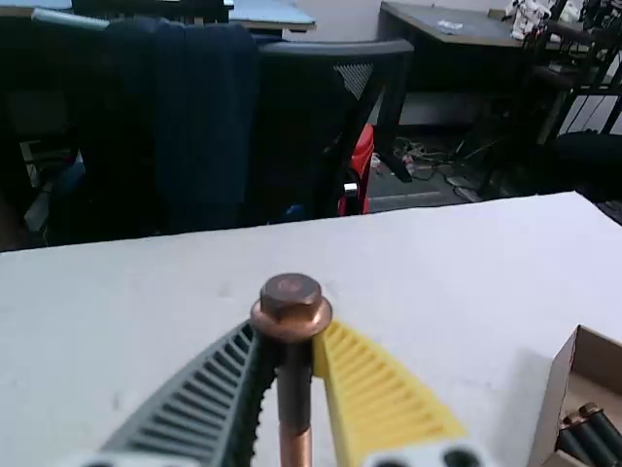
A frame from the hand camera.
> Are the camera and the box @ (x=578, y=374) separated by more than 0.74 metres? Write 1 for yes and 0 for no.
0
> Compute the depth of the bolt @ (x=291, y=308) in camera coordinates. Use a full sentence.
The z-distance from the camera to the bolt @ (x=291, y=308) is 0.117 metres.
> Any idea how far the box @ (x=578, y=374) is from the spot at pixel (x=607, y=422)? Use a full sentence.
Between the box @ (x=578, y=374) and the spot at pixel (x=607, y=422), the distance is 0.090 metres.
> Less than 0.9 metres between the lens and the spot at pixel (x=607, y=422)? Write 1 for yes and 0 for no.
1
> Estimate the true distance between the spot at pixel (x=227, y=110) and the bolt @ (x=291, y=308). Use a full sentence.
Between the spot at pixel (x=227, y=110) and the bolt @ (x=291, y=308), the distance is 0.603 metres.
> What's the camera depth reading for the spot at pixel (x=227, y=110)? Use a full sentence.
The scene depth at the spot at pixel (x=227, y=110) is 0.669 metres.
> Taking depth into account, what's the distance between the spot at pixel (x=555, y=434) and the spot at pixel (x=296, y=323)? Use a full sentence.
The spot at pixel (x=296, y=323) lies at a distance from the spot at pixel (x=555, y=434) of about 0.338 metres.
